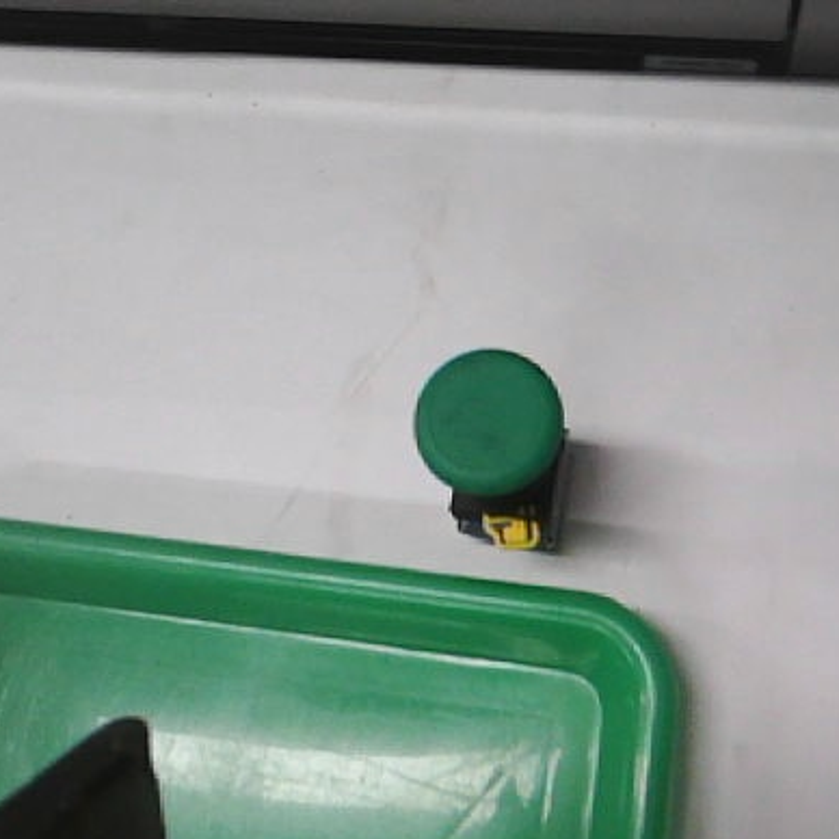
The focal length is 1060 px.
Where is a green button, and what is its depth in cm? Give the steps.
Location: (489, 416)
Endpoints: (416, 423), (563, 423)
Apparent size = 563 - 416 = 147 px
Actual size ≈ 3.7 cm
Distance from the camera = focal length · actual size / apparent size = 1060 · 3.7 / 147 = 26.7 cm
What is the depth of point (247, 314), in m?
0.370
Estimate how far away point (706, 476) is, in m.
0.336
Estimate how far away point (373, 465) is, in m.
0.348
